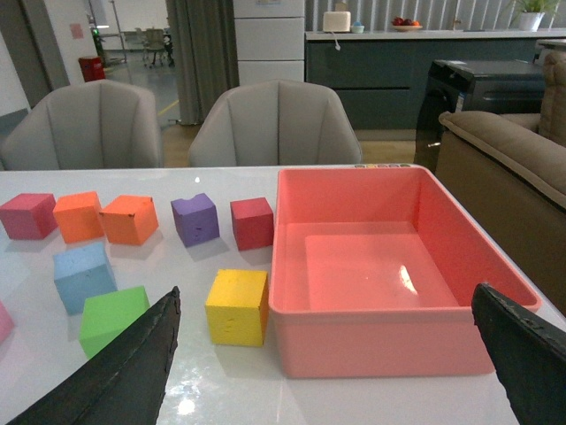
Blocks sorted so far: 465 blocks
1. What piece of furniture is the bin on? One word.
Table
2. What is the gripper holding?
Nothing
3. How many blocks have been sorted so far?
465 blocks
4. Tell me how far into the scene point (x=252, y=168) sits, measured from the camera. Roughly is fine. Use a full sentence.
Point (x=252, y=168) is at a depth of 87 cm.
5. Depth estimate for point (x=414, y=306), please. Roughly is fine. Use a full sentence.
Point (x=414, y=306) has a depth from the camera of 46 cm.
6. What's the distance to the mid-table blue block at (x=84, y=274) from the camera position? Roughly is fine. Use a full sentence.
The mid-table blue block at (x=84, y=274) appears at a camera distance of 44 cm.
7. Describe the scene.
A white table holds an open, empty pinkish-red bin with colorful blocks scattered to its left. Two dark gripper fingers reach in from the bottom corners. Behind the table are grey chairs, a brown couch and a cabinet with a counter.
